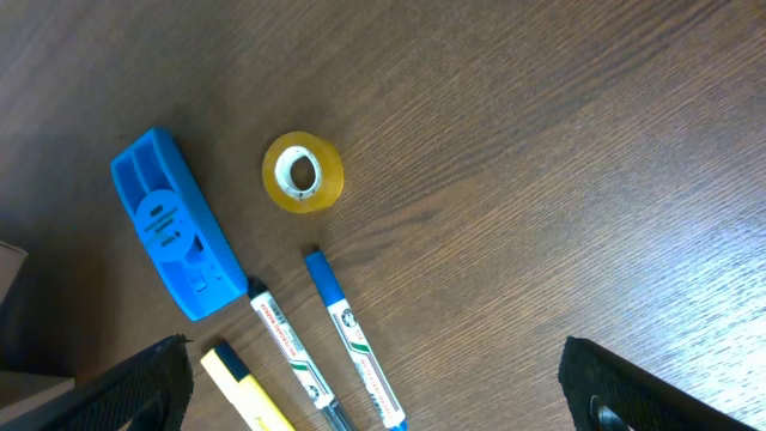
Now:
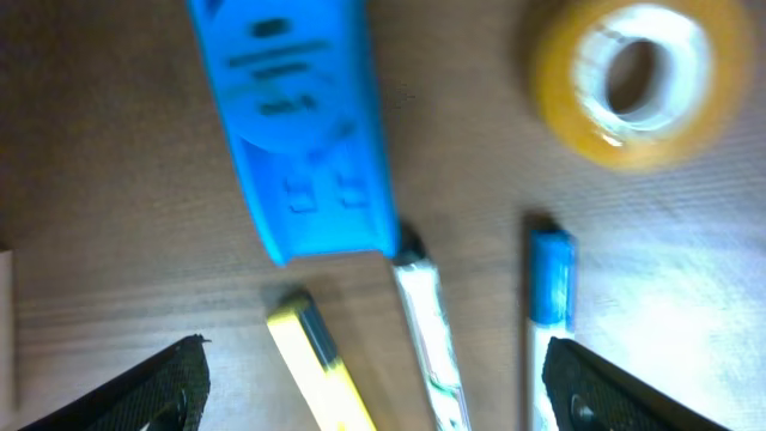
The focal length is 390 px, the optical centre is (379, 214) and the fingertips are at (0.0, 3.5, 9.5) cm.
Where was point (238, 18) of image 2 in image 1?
[144, 211]
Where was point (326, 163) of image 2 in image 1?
[203, 260]
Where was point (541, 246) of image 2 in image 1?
[308, 262]
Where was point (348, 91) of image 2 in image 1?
[190, 223]
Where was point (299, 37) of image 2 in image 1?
[167, 210]
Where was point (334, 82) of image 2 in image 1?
[184, 222]
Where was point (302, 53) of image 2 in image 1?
[169, 215]
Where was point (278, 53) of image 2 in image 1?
[161, 219]
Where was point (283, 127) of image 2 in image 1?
[172, 249]
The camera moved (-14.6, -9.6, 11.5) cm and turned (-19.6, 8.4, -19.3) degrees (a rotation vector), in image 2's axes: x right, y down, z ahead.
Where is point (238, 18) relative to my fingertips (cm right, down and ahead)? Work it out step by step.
Match in image 1: (144, 211)
Lens distortion: small
Without the rotation = (144, 211) rotated by (19.6, -8.4, 19.3) degrees = (69, -45)
Shift in x = 69 − 238 = -169 px
Pixels from centre = 69 − 379 = -310 px
Depth = (focal length × move right − pixels from centre × move ahead) / shift = (390 × (-14.6) − (-310) × 11.5) / (-169) = (-5694 − (-3565)) / (-169) = -2129 / (-169) = 12.6 cm
Right of the camera = (x − centre x) × depth / focal length = (238 − 379) × 12.6 / 390 = -4.6 cm
Down from the camera = (y − centre y) × depth / focal length = (18 − 214) × 12.6 / 390 = -6.3 cm
Offset = (right, down, depth) − fingertips = (-4.6, -6.3, 12.6) − (0.0, 3.5, 9.5) = (-4.6, -9.8, 3.1) cm
Would the fingertips close on that exact spot? no
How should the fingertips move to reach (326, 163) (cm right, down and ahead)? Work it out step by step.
Match in image 1: (203, 260)
Lens distortion: small
Without the rotation = (203, 260) rotated by (19.6, -8.4, 19.3) degrees = (137, 45)
Shift in x = 137 − 326 = -189 px
Pixels from centre = 137 − 379 = -242 px
Depth = (focal length × move right − pixels from centre × move ahead) / shift = (390 × (-14.6) − (-242) × 11.5) / (-189) = (-5694 − (-2783)) / (-189) = -2911 / (-189) = 15.4 cm
Right of the camera = (x − centre x) × depth / focal length = (326 − 379) × 15.4 / 390 = -2.1 cm
Down from the camera = (y − centre y) × depth / focal length = (163 − 214) × 15.4 / 390 = -2.0 cm
Offset = (right, down, depth) − fingertips = (-2.1, -2.0, 15.4) − (0.0, 3.5, 9.5) = (-2.1, -5.5, 5.9) cm
Would the fingertips close on that exact spot? no
